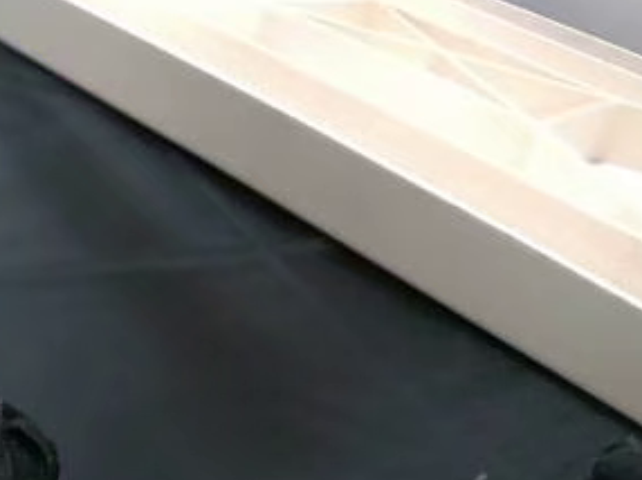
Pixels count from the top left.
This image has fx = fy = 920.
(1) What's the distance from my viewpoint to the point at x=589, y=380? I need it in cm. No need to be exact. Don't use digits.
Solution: Thirty centimetres
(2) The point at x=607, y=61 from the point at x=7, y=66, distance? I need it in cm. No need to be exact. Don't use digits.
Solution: Thirty-eight centimetres
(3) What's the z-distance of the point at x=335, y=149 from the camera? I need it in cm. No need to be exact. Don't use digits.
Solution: Thirty-five centimetres
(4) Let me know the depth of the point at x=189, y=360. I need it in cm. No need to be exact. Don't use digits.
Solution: Twenty-seven centimetres
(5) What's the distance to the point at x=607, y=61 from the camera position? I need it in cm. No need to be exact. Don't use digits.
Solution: Sixty-one centimetres
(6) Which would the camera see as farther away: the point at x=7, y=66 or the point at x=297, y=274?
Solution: The point at x=7, y=66
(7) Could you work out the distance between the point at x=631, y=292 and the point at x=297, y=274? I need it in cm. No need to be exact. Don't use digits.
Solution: Twelve centimetres
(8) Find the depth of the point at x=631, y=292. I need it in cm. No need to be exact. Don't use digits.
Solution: Thirty-one centimetres
